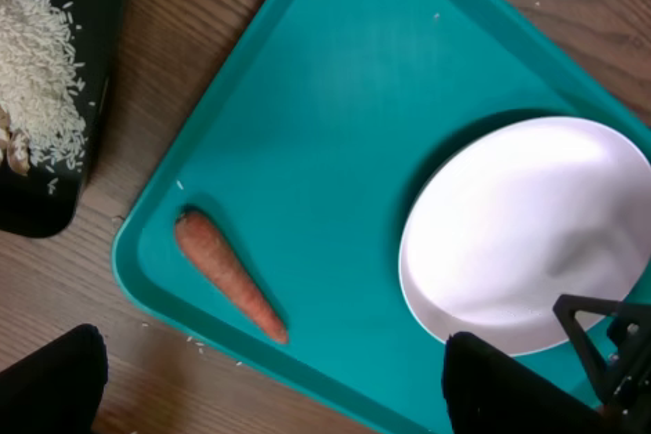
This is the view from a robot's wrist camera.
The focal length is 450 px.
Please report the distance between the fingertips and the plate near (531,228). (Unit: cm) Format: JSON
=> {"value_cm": 30.2}
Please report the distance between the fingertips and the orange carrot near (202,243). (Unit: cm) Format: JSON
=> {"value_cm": 20.3}
